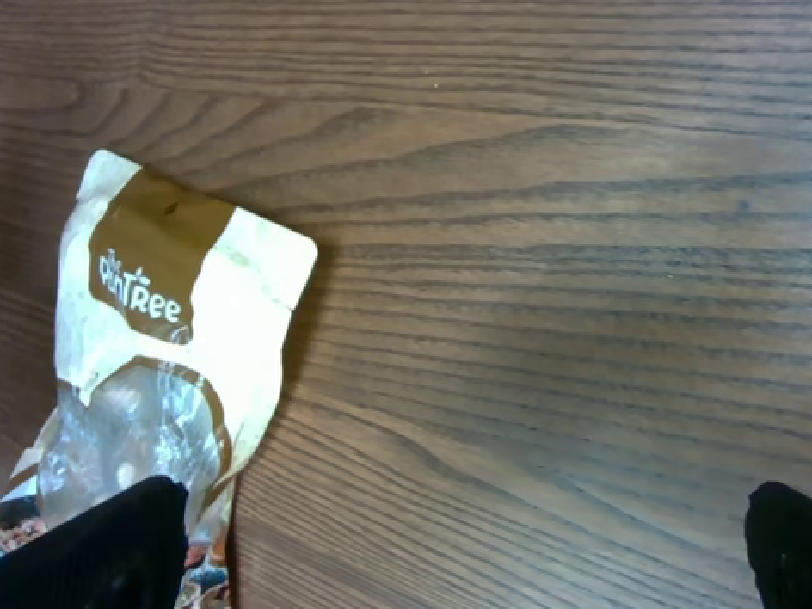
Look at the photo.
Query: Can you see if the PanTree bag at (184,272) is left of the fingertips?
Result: Yep
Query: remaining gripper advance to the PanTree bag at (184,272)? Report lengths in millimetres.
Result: Approx. 135 mm
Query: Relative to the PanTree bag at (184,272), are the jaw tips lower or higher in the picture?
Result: Lower
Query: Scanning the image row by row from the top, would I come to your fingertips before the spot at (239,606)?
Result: Yep
